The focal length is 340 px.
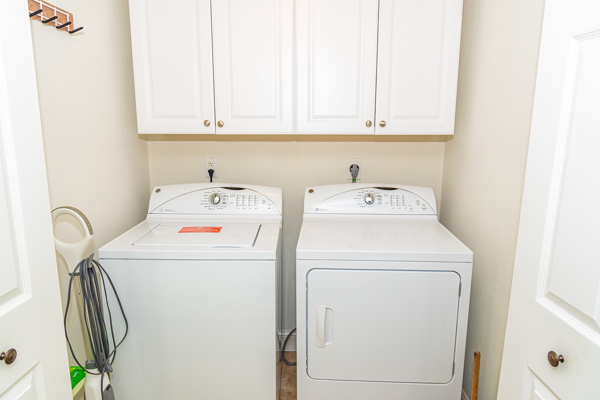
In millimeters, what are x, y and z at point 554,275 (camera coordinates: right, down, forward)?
(562, 166, 742)

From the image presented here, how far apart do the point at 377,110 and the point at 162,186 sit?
48.4 inches

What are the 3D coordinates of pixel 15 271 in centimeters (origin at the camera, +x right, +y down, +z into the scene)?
(-62, 16, 73)

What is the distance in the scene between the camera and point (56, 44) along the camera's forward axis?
4.27 feet

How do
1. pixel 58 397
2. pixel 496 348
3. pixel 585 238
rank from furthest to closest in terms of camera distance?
pixel 496 348
pixel 58 397
pixel 585 238

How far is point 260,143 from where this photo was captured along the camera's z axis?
2.07 meters

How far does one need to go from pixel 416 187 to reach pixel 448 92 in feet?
1.71

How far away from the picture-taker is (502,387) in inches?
37.5

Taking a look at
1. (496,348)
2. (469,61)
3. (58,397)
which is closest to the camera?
(58,397)

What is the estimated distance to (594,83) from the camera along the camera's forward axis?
64 centimetres

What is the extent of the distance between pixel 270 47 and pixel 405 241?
1099 mm

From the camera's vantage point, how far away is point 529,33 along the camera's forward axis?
4.00 feet

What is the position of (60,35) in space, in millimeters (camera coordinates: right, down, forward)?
(-943, -652, 1325)

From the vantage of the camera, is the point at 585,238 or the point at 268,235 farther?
the point at 268,235

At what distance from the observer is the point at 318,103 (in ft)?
5.44

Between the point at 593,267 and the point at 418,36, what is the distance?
1290 millimetres

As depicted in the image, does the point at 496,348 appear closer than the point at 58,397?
No

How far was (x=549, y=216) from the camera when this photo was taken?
2.46ft

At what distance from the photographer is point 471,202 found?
1.66m

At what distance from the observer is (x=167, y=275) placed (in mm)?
1371

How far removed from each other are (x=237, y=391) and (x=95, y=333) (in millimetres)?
631

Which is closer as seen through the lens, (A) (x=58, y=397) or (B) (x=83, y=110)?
(A) (x=58, y=397)

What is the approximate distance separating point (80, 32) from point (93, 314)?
117cm
